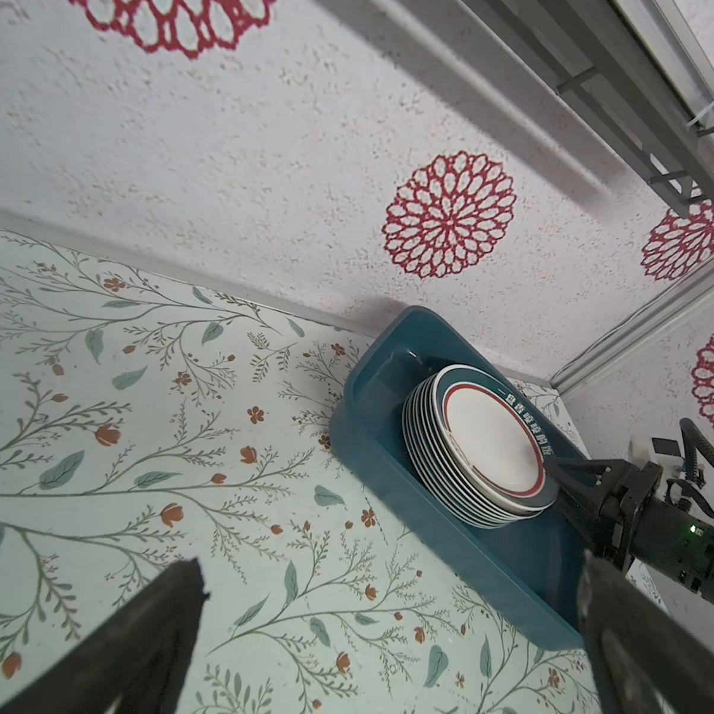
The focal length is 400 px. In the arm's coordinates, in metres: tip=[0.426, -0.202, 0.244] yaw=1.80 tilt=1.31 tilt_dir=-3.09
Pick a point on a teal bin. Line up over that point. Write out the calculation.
Teal bin: at (524, 559)
Spot straight below the gripper: (164, 708)
Error right in the image ≈ 0.345 m
Error up in the image ≈ 0.139 m
Image right, in the arm's axes = (cos(yaw), sin(yaw)) = (cos(1.80), sin(1.80)) = (-0.227, 0.974)
Image up, in the arm's axes = (-sin(yaw), cos(yaw)) = (-0.974, -0.227)
Move = error right × image right + error up × image up = 0.345 × (-0.227, 0.974) + 0.139 × (-0.974, -0.227) = (-0.214, 0.304) m
Target = tip + move = (0.426, -0.202) + (-0.214, 0.304) = (0.212, 0.102) m
Length of the move = √((-0.214)² + 0.304²) = 0.372 m
Lined up to begin with (within 0.02 m)? 0.372 ≥ 0.02, so no
